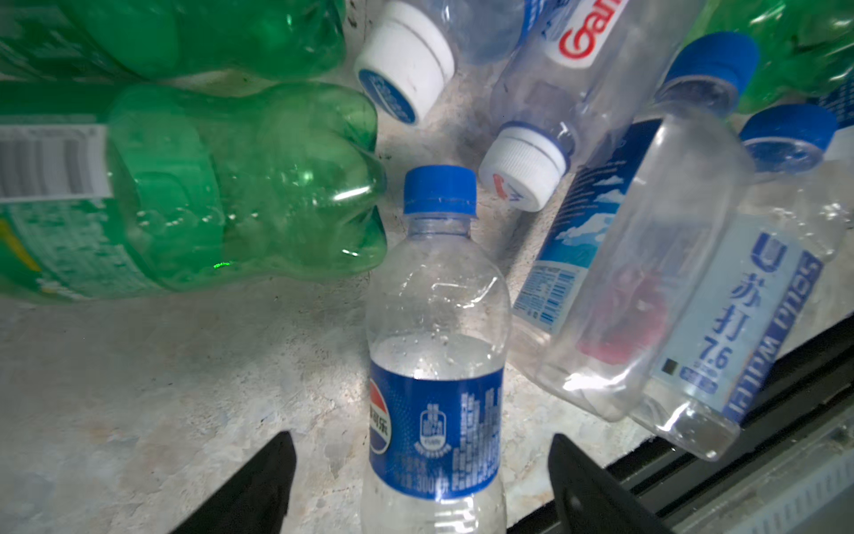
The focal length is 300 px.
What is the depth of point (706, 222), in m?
0.123
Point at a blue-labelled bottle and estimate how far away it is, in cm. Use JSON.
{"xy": [647, 208], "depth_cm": 11.7}
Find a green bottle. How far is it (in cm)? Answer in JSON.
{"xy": [164, 188], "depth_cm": 7.7}
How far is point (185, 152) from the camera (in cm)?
7.8
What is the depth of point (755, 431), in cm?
21.7
